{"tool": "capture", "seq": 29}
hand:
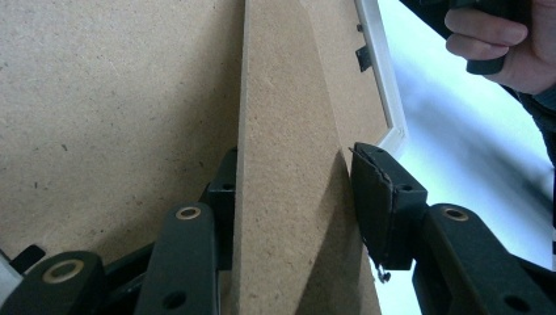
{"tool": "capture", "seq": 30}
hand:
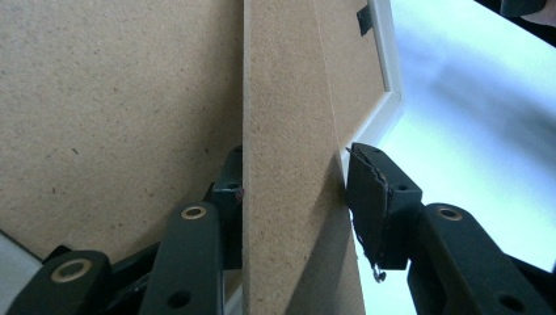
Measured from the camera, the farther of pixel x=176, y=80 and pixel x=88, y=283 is pixel x=176, y=80.
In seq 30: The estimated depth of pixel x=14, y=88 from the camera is 7.6 centimetres.
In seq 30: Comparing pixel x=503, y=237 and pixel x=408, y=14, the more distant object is pixel x=408, y=14.
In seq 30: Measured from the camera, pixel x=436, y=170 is 22.2 centimetres away.
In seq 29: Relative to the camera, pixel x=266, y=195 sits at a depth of 7.6 centimetres.
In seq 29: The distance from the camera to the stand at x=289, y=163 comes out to 8.6 centimetres.
